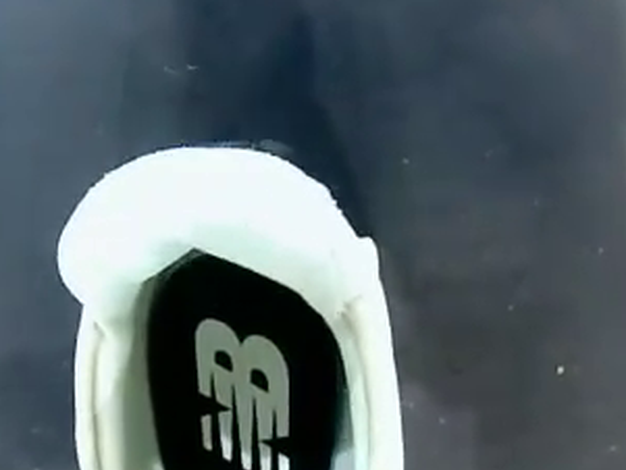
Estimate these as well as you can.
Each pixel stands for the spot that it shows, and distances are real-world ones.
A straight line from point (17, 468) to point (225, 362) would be 15.3cm long.
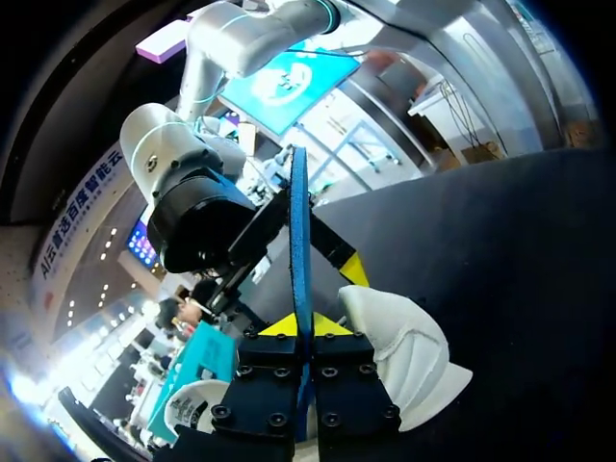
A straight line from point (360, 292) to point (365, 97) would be 191.1cm long.
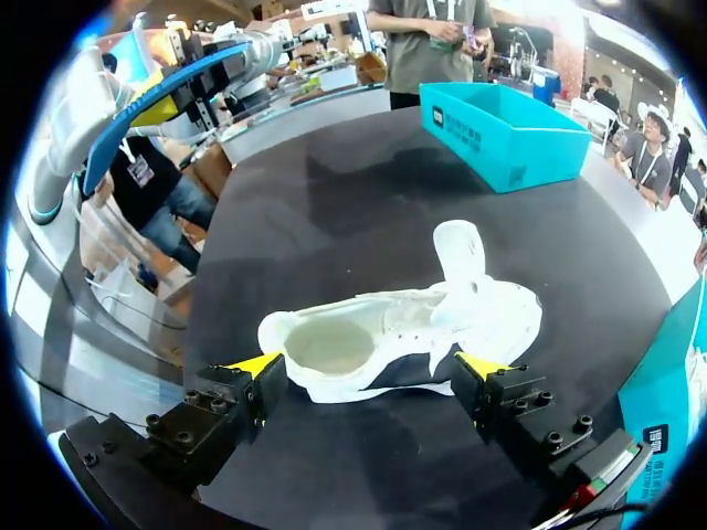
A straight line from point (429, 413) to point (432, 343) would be 10.9cm long.
